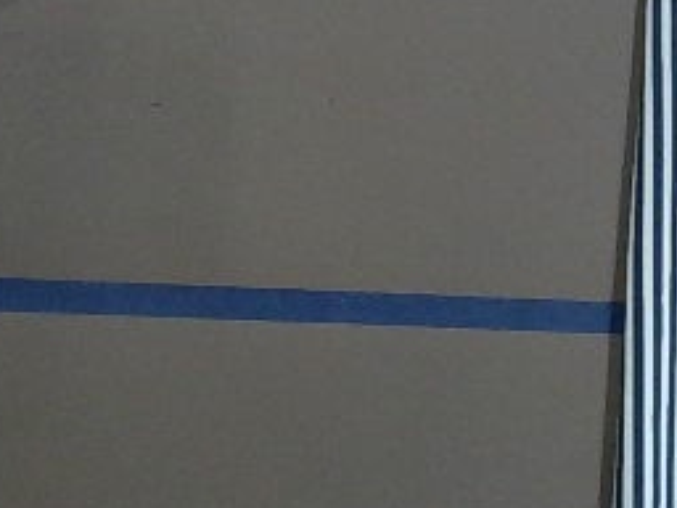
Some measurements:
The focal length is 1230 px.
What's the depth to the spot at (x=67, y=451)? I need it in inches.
14.9 inches
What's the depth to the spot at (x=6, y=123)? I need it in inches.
15.6 inches
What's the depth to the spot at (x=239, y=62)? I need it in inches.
15.7 inches
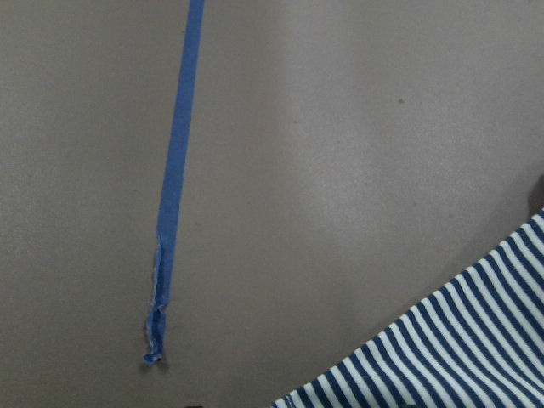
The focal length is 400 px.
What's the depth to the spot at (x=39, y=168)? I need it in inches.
8.1 inches
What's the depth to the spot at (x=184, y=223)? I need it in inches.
7.5 inches
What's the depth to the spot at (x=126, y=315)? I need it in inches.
6.8 inches
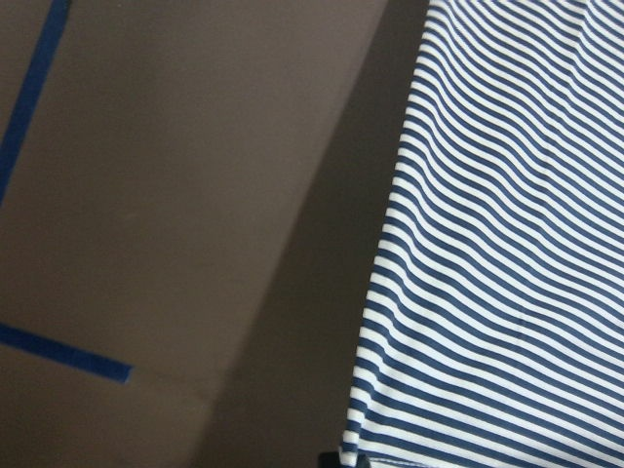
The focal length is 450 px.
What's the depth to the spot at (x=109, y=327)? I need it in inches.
8.7 inches
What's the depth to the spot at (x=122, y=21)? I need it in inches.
8.8 inches
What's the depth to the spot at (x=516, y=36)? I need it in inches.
9.5 inches
